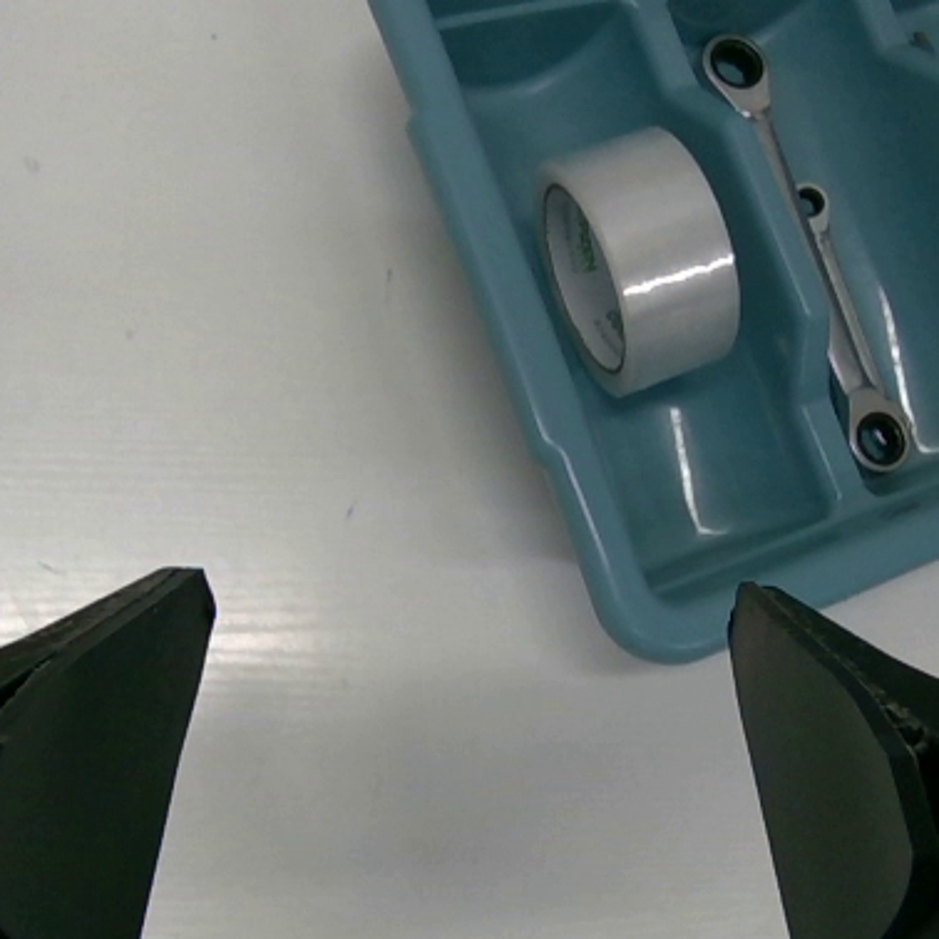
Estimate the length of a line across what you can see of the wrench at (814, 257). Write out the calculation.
Actual span ≈ 22.9 cm
Edges: (728, 36), (895, 467)
Span in the image = √((895 − 728)² + (467 − 36)²) = 462 px
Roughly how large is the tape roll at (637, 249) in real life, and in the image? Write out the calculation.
Actual span ≈ 9.1 cm
Edges: (601, 147), (679, 373)
Span in the image = √((679 − 601)² + (373 − 147)²) = 239 px
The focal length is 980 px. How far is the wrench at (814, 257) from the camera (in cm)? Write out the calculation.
Depth = focal length × actual span / span in the image = 980 × 22.9 / 462 = 48.6 cm
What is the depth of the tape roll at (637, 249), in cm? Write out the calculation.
Depth = focal length × actual span / span in the image = 980 × 9.1 / 239 = 37.3 cm
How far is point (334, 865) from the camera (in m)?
0.374
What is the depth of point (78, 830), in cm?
10.5
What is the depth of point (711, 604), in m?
0.340
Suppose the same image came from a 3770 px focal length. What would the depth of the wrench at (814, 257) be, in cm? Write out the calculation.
Depth = focal length × actual span / span in the image = 3770 × 22.9 / 462 = 186.9 cm
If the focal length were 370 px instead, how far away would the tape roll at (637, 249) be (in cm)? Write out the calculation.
Depth = focal length × actual span / span in the image = 370 × 9.1 / 239 = 14.1 cm
